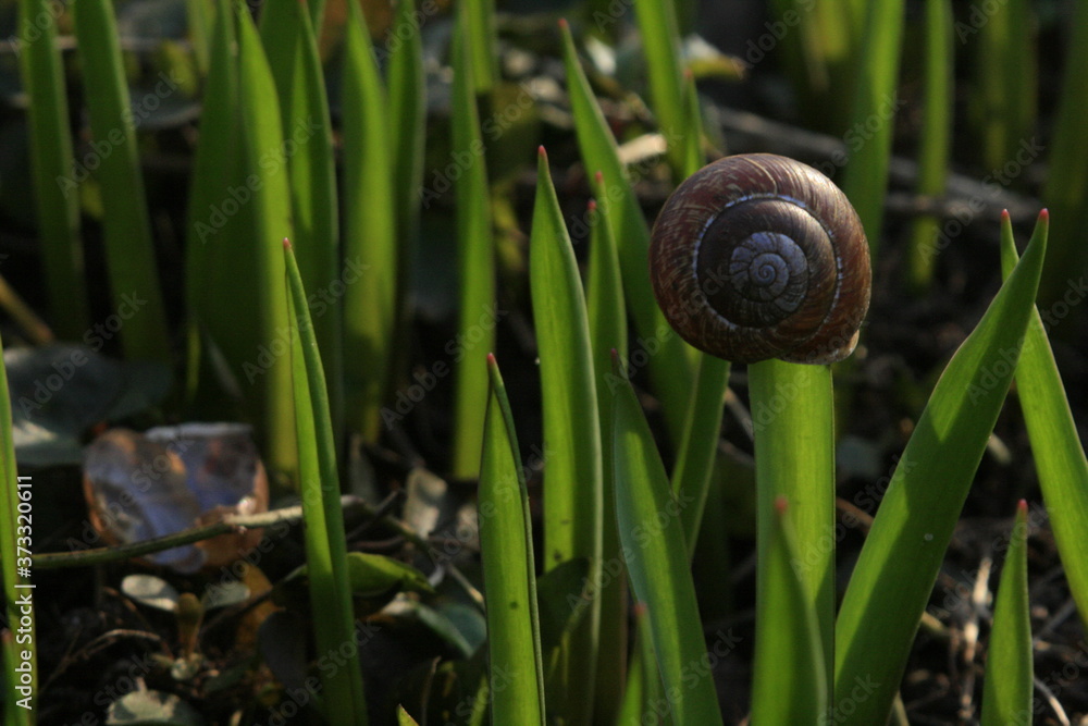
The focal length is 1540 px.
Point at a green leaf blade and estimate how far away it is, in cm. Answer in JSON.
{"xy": [264, 236], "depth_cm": 17.6}
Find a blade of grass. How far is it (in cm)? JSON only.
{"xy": [471, 260], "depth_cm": 18.3}
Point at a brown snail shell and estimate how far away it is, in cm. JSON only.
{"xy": [761, 262], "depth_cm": 14.5}
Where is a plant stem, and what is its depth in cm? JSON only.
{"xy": [798, 476], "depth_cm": 14.8}
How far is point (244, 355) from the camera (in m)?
0.191
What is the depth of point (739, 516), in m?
0.196
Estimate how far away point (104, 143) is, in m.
0.182
